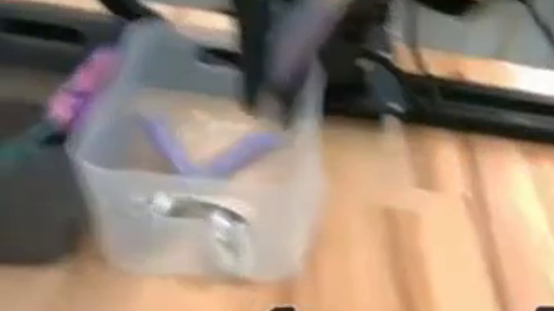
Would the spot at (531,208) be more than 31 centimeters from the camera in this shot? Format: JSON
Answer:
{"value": true}
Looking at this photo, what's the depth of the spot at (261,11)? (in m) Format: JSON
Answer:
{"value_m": 0.230}
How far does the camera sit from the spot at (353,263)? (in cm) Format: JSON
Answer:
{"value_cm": 40.2}
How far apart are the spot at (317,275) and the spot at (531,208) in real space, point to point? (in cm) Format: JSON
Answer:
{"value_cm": 21.4}
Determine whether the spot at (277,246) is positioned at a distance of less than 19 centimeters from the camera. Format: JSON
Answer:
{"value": false}
